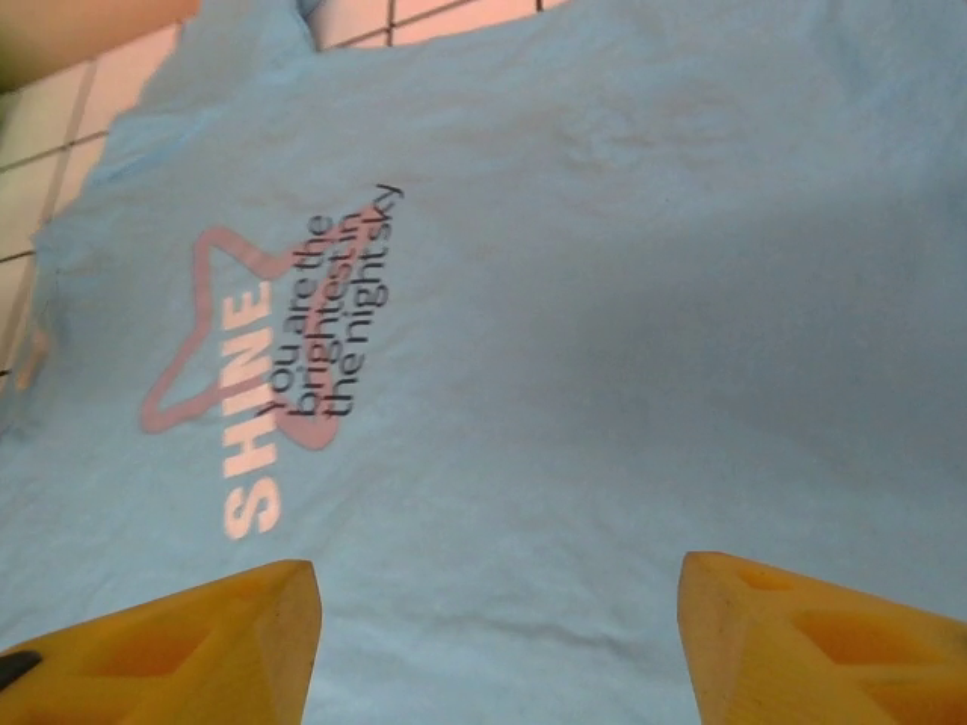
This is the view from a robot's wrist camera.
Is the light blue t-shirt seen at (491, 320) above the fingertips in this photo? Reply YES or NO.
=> YES.
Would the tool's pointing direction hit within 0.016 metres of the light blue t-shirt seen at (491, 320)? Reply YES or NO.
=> NO
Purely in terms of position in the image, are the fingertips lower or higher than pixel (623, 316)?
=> Lower.
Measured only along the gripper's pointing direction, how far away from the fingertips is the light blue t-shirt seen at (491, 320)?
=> Roughly 19.6 centimetres.
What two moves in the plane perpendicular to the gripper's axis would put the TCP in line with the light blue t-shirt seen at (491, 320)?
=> Right: 0.1 centimetres / down: 3.4 centimetres.
